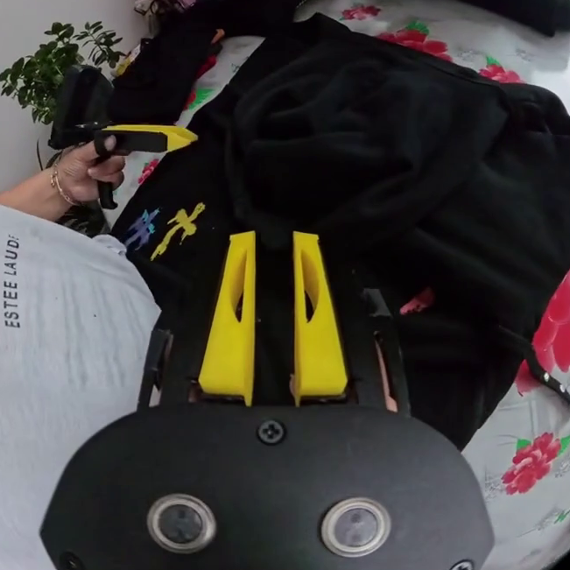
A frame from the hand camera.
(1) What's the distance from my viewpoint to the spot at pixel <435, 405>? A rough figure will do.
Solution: Roughly 21 centimetres from the viewpoint.
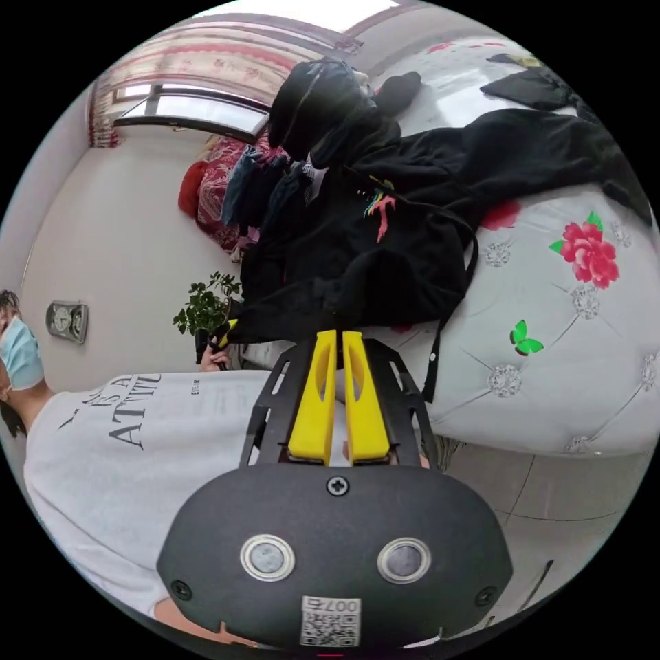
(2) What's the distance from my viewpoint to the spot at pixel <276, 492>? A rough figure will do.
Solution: Roughly 4 centimetres from the viewpoint.
